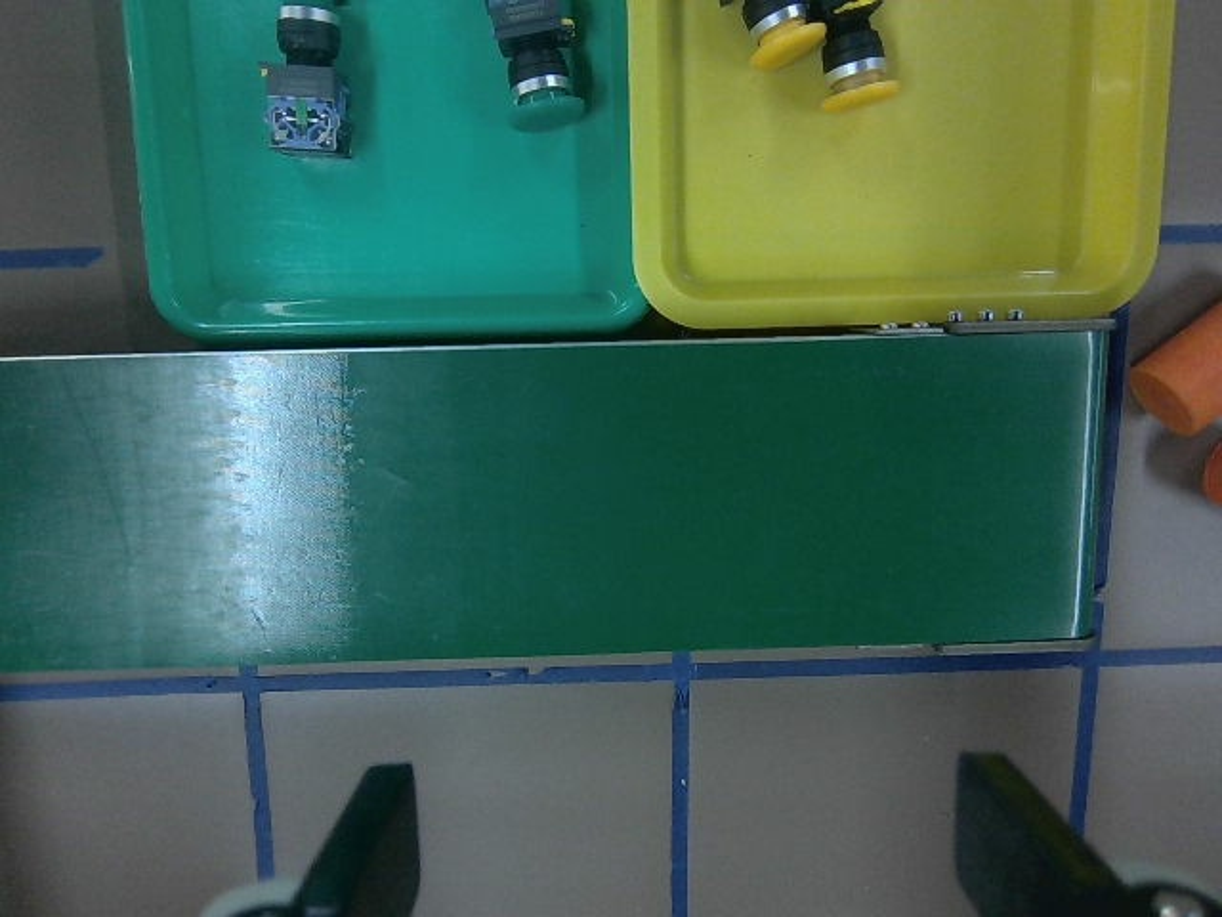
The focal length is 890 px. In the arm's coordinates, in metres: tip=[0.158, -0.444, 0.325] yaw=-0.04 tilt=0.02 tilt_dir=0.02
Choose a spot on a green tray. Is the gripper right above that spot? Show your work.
Green tray: pixel (464, 224)
Spot straight below the gripper: (630, 521)
Offset right in the image ~ -0.081 m
Offset up in the image ~ 0.148 m
Image right, in the arm's axes = (cos(yaw), sin(yaw)) = (cos(-0.04), sin(-0.04)) = (0.999, -0.040)
Image up, in the arm's axes = (-sin(yaw), cos(yaw)) = (0.040, 0.999)
Move = offset right * image right + offset up * image up = -0.081 * (0.999, -0.040) + 0.148 * (0.040, 0.999) = (-0.075, 0.151) m
Goal = tip + move = (0.158, -0.444) + (-0.075, 0.151) = (0.083, -0.293) m
Distance to move = sqrt((-0.075)**2 + 0.151**2) = 0.169 m
Lined up (within 0.02 m)? 0.169 >= 0.02, so no
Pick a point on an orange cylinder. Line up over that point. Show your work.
Orange cylinder: pixel (1177, 381)
Spot straight below the gripper: (630, 521)
Offset right in the image ~ 0.283 m
Offset up in the image ~ 0.058 m
Image right, in the arm's axes = (cos(yaw), sin(yaw)) = (cos(-0.04), sin(-0.04)) = (0.999, -0.040)
Image up, in the arm's axes = (-sin(yaw), cos(yaw)) = (0.040, 0.999)
Move = offset right * image right + offset up * image up = 0.283 * (0.999, -0.040) + 0.058 * (0.040, 0.999) = (0.285, 0.047) m
Goal = tip + move = (0.158, -0.444) + (0.285, 0.047) = (0.443, -0.397) m
Distance to move = sqrt(0.285**2 + 0.047**2) = 0.289 m
Lined up to begin with (within 0.02 m)? 0.289 >= 0.02, so no
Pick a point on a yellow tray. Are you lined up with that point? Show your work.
Yellow tray: pixel (999, 190)
Spot straight below the gripper: (630, 521)
Offset right in the image ~ 0.199 m
Offset up in the image ~ 0.160 m
Image right, in the arm's axes = (cos(yaw), sin(yaw)) = (cos(-0.04), sin(-0.04)) = (0.999, -0.040)
Image up, in the arm's axes = (-sin(yaw), cos(yaw)) = (0.040, 0.999)
Move = offset right * image right + offset up * image up = 0.199 * (0.999, -0.040) + 0.160 * (0.040, 0.999) = (0.205, 0.152) m
Goal = tip + move = (0.158, -0.444) + (0.205, 0.152) = (0.363, -0.292) m
Distance to move = sqrt(0.205**2 + 0.152**2) = 0.255 m
Lined up (within 0.02 m)? 0.255 >= 0.02, so no
